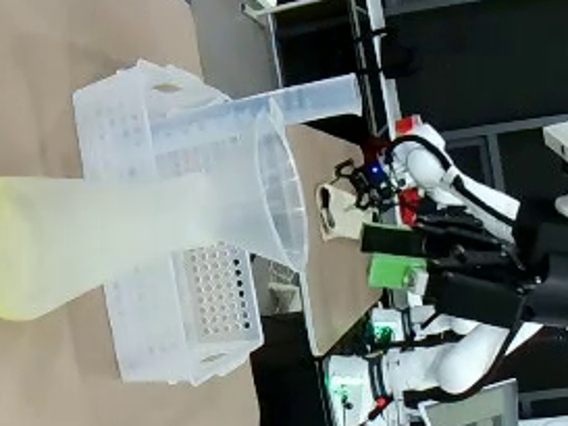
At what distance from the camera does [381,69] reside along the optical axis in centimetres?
446.3

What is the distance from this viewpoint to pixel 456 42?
457.4cm

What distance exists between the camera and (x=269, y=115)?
0.64 meters

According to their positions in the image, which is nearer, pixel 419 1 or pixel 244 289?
pixel 244 289

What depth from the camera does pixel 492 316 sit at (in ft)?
1.63

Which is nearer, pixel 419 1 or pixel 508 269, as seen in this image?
pixel 508 269

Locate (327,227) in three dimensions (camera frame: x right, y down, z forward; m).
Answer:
(0.123, 0.040, 2.135)

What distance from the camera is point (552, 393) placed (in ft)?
14.39

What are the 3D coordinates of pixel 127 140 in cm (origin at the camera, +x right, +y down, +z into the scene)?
(-13.5, -6.5, 64.5)

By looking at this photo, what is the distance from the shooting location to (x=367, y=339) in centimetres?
233.6

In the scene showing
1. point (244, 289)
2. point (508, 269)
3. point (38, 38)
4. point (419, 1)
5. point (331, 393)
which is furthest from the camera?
point (419, 1)

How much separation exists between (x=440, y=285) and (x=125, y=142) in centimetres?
30.5

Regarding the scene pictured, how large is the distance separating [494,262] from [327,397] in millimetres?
1399

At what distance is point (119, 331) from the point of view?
2.142ft

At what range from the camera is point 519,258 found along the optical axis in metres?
0.52

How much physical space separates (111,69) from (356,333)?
1.69 meters

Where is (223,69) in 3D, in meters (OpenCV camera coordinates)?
(-0.331, -0.795, 4.099)

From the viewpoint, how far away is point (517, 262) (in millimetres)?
519

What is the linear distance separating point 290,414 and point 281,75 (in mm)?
3531

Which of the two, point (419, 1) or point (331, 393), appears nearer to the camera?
point (331, 393)

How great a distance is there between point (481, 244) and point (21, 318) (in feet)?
1.12

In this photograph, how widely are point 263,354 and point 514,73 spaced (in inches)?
125.43

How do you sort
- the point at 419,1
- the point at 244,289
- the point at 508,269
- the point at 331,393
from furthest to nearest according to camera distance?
the point at 419,1 → the point at 331,393 → the point at 244,289 → the point at 508,269
